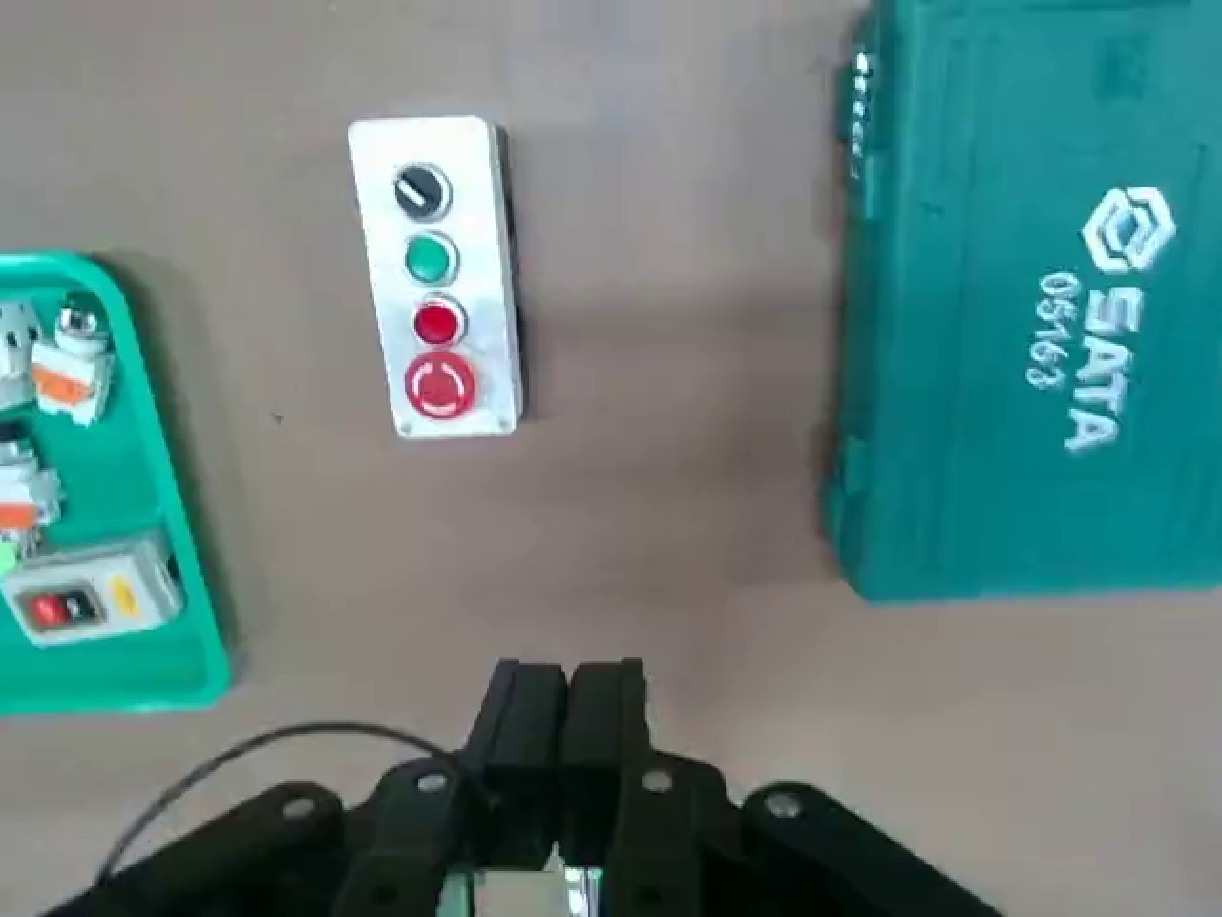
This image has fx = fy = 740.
For the green button near (430,258), the width is 26 mm.
Of the green button near (430,258) and the green tray near (111,463), the lower depth value goes to the green button.
A gripper closing on the big red emergency stop button near (440,381) needs an opening of about 37 mm.
